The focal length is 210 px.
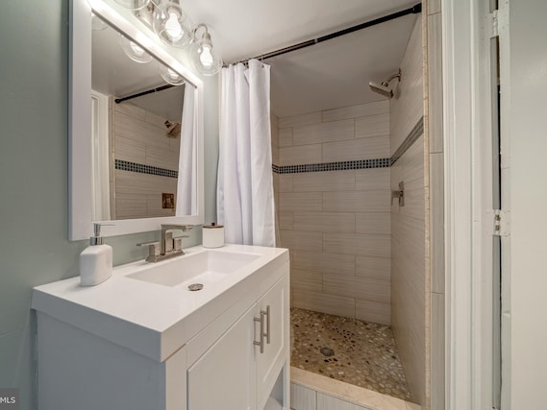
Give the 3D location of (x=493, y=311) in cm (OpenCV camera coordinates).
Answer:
(73, 36, 76)

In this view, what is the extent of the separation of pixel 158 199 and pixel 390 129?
76.1 inches

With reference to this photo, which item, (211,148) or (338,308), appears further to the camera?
(338,308)

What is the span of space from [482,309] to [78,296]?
120 centimetres

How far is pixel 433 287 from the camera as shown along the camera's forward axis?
0.88 m

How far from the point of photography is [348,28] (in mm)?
1154

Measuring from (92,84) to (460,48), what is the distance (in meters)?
1.28

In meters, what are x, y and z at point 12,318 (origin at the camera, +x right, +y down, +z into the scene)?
(-0.66, 0.29, 0.49)

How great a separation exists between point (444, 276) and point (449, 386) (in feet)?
1.28

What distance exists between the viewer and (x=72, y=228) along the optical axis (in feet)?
1.97

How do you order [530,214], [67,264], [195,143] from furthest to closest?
[195,143] → [530,214] → [67,264]

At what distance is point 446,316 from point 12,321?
4.36 feet

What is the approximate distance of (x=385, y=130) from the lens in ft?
6.48

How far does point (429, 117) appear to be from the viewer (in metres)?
0.90

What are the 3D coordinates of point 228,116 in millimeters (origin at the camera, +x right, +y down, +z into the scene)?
(-288, -550, 1295)

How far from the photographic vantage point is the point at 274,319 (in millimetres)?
880

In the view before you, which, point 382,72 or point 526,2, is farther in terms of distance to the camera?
point 382,72

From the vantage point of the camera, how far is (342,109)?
83.1 inches

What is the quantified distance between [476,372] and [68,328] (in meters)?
1.23

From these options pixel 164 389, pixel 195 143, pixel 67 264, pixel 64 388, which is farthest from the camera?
pixel 195 143

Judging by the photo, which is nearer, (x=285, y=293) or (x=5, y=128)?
(x=5, y=128)

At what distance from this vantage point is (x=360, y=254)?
6.74 feet

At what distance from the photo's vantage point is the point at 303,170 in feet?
7.39
